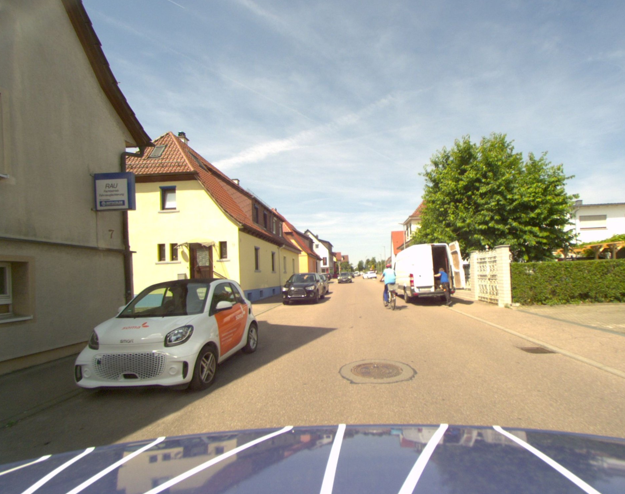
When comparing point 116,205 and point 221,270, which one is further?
point 221,270

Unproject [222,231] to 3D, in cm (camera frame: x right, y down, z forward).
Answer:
(-422, -66, 1515)

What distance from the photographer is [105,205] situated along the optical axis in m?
6.80

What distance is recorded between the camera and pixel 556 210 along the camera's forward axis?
1273 centimetres

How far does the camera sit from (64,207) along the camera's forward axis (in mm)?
6397

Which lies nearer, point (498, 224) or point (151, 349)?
point (151, 349)

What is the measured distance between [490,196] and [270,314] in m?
11.2

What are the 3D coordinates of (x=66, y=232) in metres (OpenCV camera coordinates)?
(-4.66, -0.24, 6.37)

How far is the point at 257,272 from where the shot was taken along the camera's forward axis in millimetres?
17410

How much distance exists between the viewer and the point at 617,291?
9.58m

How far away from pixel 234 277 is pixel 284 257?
927 cm

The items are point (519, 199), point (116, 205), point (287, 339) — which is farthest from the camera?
point (519, 199)

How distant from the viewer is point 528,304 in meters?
9.97

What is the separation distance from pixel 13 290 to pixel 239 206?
14.3 metres

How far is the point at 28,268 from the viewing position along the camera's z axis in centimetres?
555

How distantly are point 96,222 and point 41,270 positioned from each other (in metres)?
1.63

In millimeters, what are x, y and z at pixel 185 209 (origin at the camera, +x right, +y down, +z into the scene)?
(-6011, -1728, 15519)

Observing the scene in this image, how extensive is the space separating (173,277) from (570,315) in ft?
53.2

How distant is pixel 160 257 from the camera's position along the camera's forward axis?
15.7 m

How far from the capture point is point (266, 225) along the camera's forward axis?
22.3 meters

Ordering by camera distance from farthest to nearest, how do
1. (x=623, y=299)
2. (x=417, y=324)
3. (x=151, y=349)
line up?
(x=623, y=299) → (x=417, y=324) → (x=151, y=349)

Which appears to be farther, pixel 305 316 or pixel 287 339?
pixel 305 316

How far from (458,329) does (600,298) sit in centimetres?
675
